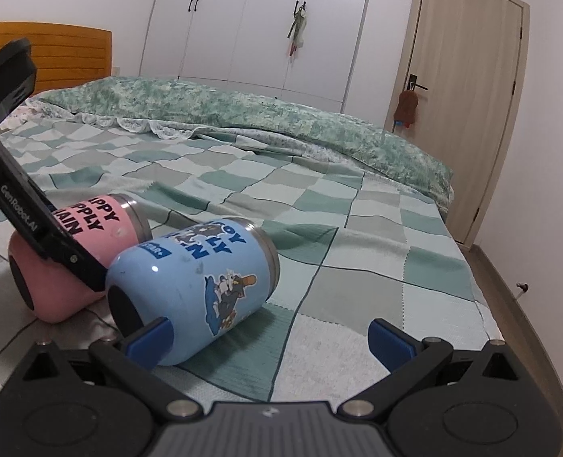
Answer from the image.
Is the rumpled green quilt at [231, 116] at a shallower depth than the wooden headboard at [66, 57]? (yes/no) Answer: yes
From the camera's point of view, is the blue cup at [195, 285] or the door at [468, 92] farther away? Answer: the door
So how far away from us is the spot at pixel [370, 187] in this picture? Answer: roughly 68.5 cm
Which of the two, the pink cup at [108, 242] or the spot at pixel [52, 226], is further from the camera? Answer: the pink cup at [108, 242]
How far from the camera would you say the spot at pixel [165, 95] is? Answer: roughly 106.1 cm
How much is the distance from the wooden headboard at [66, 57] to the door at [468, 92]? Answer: roughly 264.9 cm
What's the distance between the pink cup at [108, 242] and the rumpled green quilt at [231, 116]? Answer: roughly 79.7 cm
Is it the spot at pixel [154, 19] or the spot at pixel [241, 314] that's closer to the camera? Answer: the spot at pixel [241, 314]
